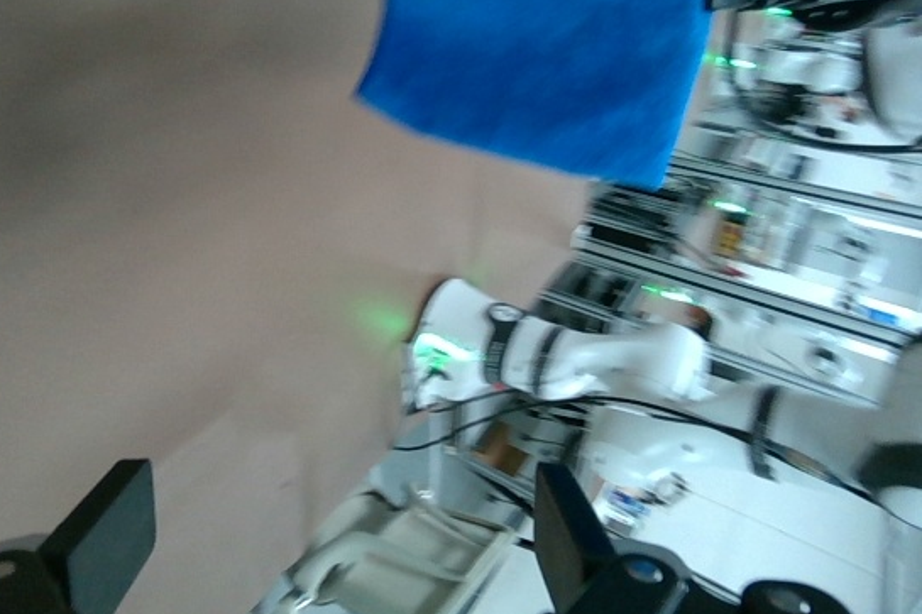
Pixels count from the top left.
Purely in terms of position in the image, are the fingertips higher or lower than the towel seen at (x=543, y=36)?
lower
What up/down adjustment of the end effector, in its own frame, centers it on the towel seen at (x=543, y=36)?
158 millimetres up
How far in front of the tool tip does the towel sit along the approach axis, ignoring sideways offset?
around 184 millimetres
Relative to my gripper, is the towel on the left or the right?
right
